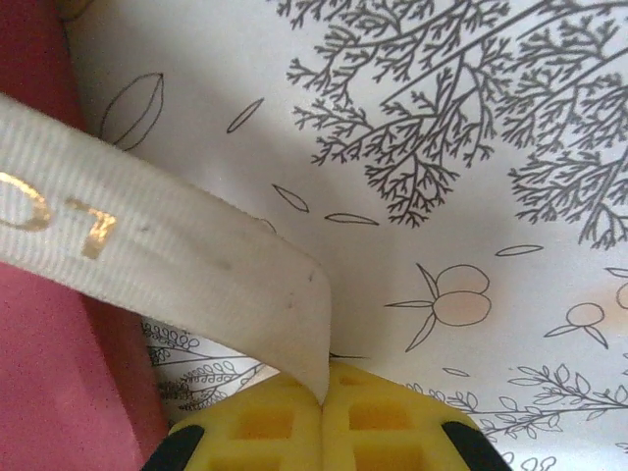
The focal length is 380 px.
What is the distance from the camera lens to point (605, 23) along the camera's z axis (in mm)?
52

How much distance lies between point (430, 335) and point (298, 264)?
3.6cm

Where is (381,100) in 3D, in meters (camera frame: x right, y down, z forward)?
(0.010, -0.022, 0.062)

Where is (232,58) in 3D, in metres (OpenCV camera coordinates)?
(-0.014, -0.029, 0.063)

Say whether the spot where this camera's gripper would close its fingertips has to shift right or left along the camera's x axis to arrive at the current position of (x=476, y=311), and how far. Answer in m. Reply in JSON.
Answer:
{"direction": "right", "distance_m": 0.031}

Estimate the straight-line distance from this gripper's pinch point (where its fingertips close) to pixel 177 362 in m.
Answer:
0.039

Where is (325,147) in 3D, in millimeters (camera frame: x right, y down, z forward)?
(1, -15, 67)

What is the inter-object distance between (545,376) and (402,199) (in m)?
0.051

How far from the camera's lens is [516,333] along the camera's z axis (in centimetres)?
7.8

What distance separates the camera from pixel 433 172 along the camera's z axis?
0.066m

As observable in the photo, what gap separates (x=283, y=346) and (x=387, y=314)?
27 mm

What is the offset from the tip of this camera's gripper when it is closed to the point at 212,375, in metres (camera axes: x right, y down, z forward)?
(-0.029, 0.001, 0.008)

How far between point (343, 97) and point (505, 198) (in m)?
0.033

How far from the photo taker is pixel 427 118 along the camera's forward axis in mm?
62

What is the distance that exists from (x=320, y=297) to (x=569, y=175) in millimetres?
46

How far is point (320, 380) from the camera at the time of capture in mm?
71

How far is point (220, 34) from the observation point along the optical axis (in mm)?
62

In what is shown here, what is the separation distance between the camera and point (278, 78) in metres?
0.063

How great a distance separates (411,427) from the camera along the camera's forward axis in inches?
2.58

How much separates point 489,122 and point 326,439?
2.22 inches

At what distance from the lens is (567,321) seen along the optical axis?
2.92 inches

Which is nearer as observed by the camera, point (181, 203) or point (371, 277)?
point (181, 203)
